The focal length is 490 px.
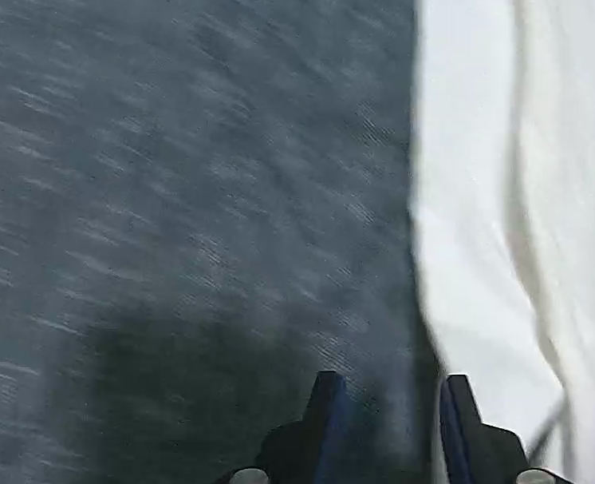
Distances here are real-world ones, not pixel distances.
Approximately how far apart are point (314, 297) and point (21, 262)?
0.102 meters

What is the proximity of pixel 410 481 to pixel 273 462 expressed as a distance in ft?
0.342

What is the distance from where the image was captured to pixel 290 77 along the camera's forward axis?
0.616 feet

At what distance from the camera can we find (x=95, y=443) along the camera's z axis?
137mm

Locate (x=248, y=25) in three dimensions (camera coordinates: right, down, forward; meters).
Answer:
(-0.022, -0.086, 0.185)

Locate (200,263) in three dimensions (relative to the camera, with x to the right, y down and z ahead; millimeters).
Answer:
(-33, 7, 163)

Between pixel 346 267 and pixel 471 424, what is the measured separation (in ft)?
0.307

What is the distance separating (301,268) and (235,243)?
0.082ft

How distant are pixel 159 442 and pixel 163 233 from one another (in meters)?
0.067

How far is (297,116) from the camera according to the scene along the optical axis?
0.609ft

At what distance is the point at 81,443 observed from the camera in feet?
0.445

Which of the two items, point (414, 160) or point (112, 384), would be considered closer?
point (112, 384)

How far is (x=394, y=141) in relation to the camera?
0.197m

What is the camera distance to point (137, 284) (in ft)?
0.508

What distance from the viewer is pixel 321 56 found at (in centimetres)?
19.4

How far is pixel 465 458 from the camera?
0.085m

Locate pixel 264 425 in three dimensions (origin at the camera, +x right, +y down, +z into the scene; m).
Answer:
(-0.013, 0.060, 0.157)

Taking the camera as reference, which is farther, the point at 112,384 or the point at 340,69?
the point at 340,69

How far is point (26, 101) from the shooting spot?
5.93 inches

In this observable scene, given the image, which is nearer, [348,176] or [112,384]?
[112,384]

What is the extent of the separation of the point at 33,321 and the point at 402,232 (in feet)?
0.455
